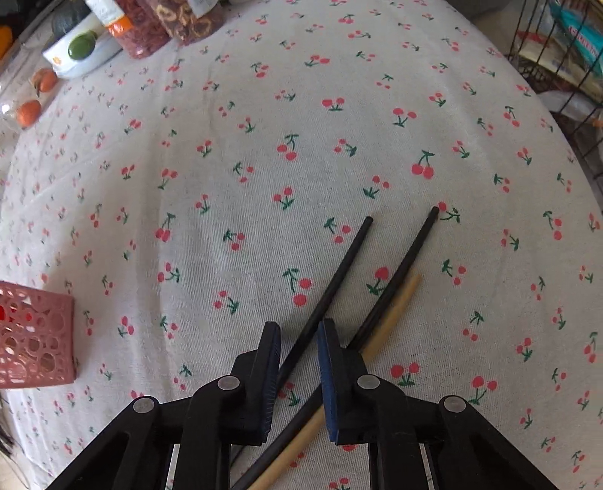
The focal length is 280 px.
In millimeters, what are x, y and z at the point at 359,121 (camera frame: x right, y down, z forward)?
(33, -77, 149)

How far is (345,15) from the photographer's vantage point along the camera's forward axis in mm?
174

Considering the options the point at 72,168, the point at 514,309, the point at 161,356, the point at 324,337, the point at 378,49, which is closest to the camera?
the point at 324,337

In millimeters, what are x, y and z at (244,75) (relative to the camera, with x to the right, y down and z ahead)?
(-43, -130, 172)

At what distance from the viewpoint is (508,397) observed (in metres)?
0.101

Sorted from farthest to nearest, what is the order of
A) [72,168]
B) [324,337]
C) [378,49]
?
1. [72,168]
2. [378,49]
3. [324,337]

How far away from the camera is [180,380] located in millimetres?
133

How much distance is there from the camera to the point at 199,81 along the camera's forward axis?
0.178 meters

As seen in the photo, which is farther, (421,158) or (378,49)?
(378,49)

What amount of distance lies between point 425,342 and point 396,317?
19 mm

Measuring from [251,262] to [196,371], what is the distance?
0.066 meters

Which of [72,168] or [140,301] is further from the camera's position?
[72,168]

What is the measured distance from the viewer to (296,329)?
131 millimetres

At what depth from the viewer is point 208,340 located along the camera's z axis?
13.6cm

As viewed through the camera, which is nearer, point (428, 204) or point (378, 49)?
point (428, 204)

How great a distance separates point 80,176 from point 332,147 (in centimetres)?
21.3

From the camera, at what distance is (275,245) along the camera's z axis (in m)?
0.141

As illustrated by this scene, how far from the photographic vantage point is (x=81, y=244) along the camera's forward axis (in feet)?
0.544

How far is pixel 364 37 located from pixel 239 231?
0.572 ft

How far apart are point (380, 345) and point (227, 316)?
0.249ft

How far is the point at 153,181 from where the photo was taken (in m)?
0.164

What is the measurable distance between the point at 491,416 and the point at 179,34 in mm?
364

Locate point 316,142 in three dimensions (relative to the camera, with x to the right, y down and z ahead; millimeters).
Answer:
(7, -63, 151)
